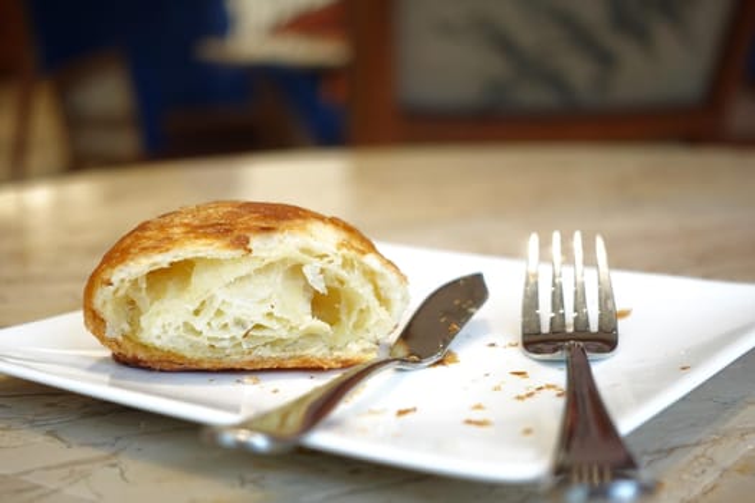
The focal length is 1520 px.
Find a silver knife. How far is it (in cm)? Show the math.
Position in the image: (401, 357)
Opposite edges: (223, 446), (485, 293)
Size in the image = sqrt((485 - 223)^2 + (446 - 293)^2) = 303 px
Real size: about 7.7 cm
Distance from the camera = focal length * real size / size in the image = 1520 * 7.7 / 303 = 38.6 cm
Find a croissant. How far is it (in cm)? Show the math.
Position in the image: (245, 291)
Opposite edges: (84, 293), (406, 288)
Size in the image = sqrt((406 - 84)^2 + (293 - 288)^2) = 322 px
Real size: about 8.3 cm
Distance from the camera = focal length * real size / size in the image = 1520 * 8.3 / 322 = 39.2 cm
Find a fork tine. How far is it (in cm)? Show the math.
Position in the image: (557, 289)
Opposite edges: (557, 230), (558, 332)
Size in the image = sqrt((558 - 557)^2 + (332 - 230)^2) = 102 px
Real size: about 2.8 cm
Distance from the camera = focal length * real size / size in the image = 1520 * 2.8 / 102 = 41.7 cm
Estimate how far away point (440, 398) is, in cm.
36.5
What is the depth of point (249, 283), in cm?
39.3
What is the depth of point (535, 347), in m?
0.40
